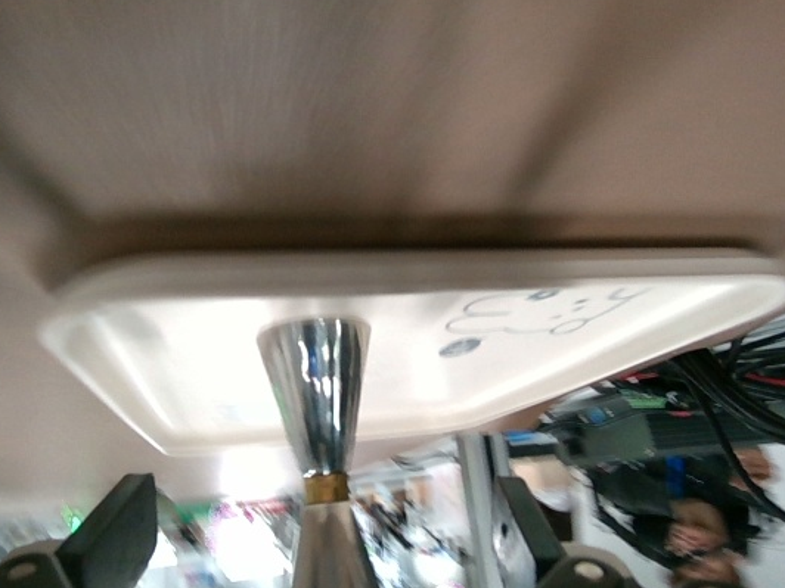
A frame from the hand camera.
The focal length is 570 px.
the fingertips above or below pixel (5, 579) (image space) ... above
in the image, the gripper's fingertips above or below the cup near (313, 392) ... below
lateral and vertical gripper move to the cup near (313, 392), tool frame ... left 0.4 cm / up 2.9 cm
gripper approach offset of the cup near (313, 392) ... 2.0 cm
